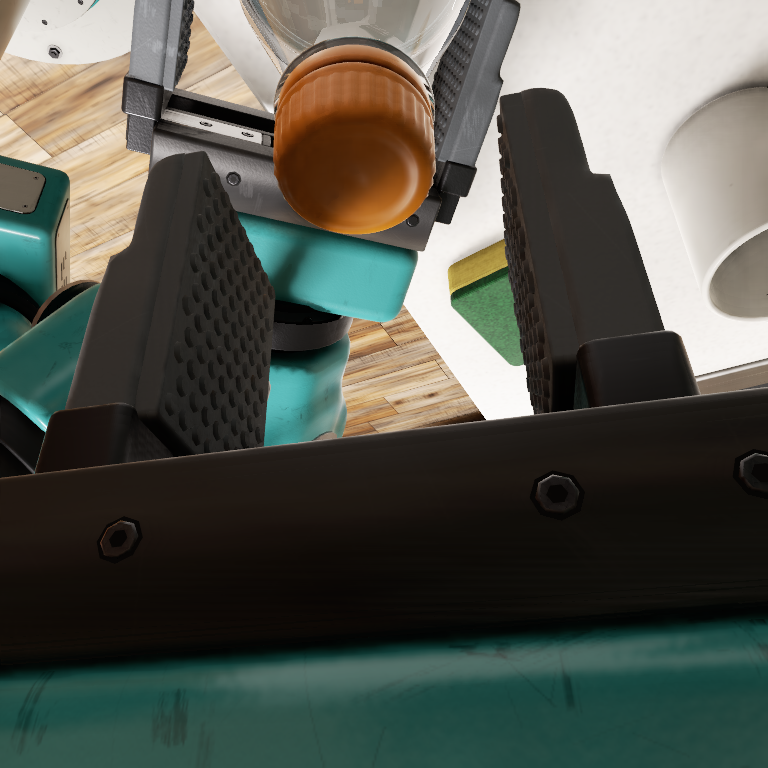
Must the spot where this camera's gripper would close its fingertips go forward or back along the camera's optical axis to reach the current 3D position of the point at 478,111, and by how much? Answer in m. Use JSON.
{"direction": "forward", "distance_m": 0.097}

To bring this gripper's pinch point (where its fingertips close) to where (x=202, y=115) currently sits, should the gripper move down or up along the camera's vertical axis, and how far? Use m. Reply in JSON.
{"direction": "up", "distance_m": 0.064}

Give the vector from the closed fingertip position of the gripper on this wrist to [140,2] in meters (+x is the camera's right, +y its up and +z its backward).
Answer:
(-0.066, 0.075, -0.067)

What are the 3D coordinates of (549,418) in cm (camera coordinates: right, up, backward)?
(1.6, -0.3, -6.8)

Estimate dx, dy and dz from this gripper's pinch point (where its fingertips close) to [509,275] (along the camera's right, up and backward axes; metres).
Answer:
(0.026, -0.012, -0.005)

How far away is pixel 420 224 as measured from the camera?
0.781 feet

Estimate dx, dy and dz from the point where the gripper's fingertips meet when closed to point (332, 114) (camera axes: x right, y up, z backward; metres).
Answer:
(-0.007, 0.014, 0.008)

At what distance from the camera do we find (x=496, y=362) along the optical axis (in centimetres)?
55.6

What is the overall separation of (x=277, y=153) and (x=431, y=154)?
0.03 metres

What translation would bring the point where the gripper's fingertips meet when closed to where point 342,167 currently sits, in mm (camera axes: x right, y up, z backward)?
(-5, 8, -1)

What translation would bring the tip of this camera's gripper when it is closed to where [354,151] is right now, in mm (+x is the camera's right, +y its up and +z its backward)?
(-3, 10, 2)

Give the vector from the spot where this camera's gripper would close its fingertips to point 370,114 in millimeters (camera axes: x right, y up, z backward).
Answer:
(0, 14, 8)

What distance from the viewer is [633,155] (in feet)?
1.28

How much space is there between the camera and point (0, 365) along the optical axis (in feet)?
0.94

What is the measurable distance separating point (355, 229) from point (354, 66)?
3.1cm

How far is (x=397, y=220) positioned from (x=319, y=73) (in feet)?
0.10

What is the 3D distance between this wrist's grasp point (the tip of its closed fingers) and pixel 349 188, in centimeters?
0.9

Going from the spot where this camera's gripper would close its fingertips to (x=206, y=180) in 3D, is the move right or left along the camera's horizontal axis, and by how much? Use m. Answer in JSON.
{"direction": "left", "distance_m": 0.027}

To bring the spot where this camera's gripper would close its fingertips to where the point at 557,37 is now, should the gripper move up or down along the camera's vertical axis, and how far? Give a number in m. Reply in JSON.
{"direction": "up", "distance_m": 0.135}

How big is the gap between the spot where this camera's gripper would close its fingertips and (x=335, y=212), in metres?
0.01
